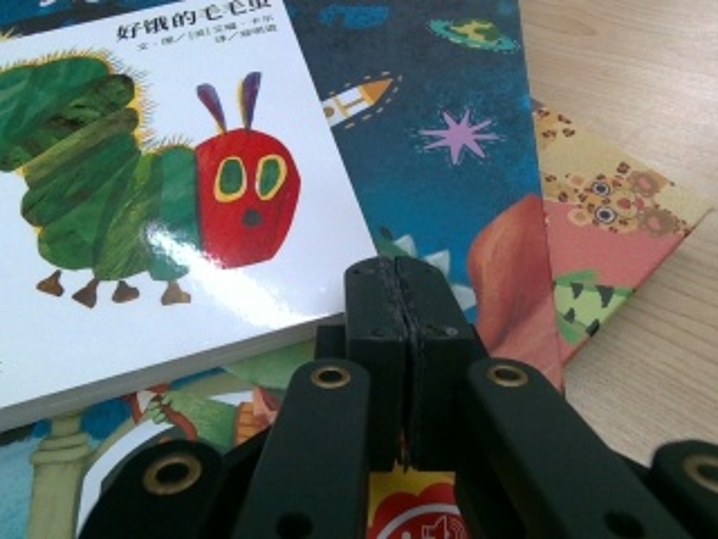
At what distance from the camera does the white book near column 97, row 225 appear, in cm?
12.1 centimeters
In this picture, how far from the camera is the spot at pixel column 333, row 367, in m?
0.070 meters
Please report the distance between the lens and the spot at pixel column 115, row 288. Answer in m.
0.113 meters
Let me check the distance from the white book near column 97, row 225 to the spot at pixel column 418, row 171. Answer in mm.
85 millimeters
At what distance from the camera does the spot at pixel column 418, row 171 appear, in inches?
5.3 inches
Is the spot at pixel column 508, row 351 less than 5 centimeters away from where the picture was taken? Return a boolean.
False
